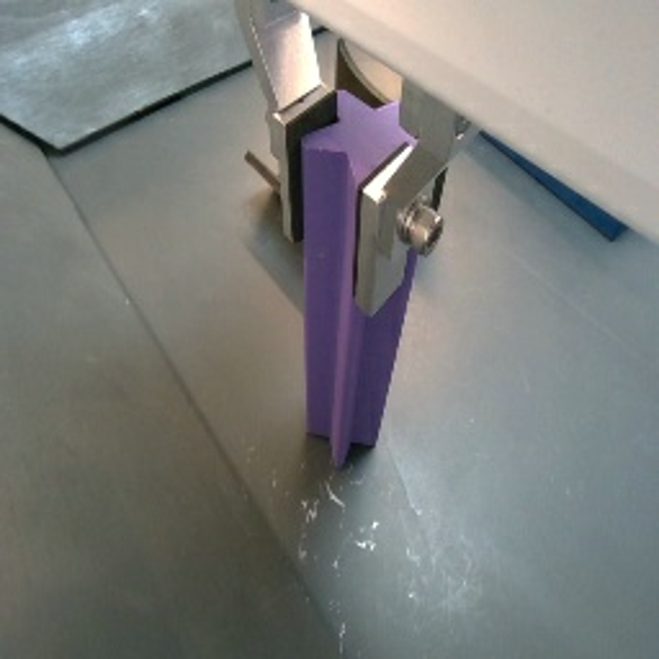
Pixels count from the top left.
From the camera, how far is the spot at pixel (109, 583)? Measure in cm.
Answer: 14.2
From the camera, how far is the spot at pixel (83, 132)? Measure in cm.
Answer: 38.0
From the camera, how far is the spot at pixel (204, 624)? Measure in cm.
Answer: 15.3
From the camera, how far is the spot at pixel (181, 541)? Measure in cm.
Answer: 17.2
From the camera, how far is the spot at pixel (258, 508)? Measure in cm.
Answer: 22.2
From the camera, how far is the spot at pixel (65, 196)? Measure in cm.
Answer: 32.8
